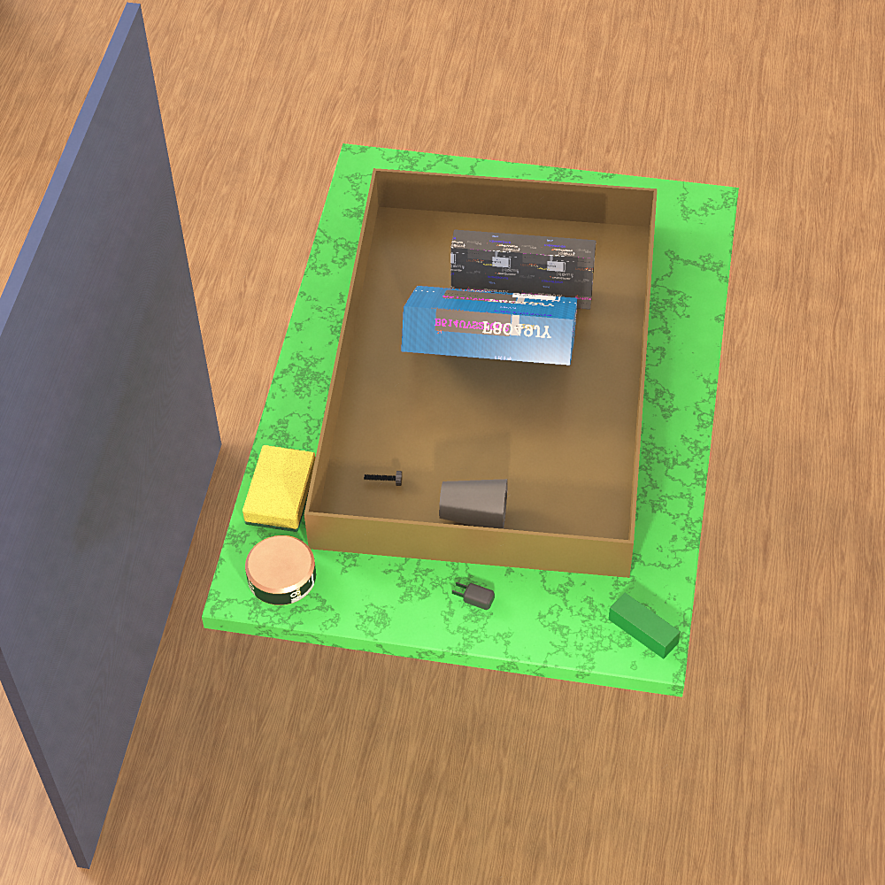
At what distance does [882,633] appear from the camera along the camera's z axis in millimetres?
3149

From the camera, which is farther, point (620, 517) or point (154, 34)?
point (154, 34)

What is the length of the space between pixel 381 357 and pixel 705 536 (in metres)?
1.016

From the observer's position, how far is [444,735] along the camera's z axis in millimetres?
3042

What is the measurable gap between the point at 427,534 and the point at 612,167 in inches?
70.59

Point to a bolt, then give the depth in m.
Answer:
(386, 478), 2.335 m

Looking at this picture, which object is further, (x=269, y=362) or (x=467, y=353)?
(x=269, y=362)

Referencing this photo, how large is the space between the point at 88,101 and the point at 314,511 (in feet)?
2.169

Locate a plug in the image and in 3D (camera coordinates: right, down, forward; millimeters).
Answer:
(476, 596), at (41, 186, 2220)

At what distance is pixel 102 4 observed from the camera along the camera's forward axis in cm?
418.9

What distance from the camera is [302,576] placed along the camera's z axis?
2222 mm

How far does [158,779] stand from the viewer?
9.850 feet

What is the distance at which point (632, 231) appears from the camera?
102.59 inches

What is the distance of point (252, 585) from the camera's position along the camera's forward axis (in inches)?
87.60

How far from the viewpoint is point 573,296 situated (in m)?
2.499

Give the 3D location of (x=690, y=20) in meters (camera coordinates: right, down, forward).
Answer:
(0.558, -0.949, 4.123)

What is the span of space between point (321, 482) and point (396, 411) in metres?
0.161

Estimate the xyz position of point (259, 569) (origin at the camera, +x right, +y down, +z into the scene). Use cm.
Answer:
(-22.2, 15.4, 222.9)

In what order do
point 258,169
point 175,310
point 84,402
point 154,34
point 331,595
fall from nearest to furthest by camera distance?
point 331,595 < point 84,402 < point 175,310 < point 258,169 < point 154,34
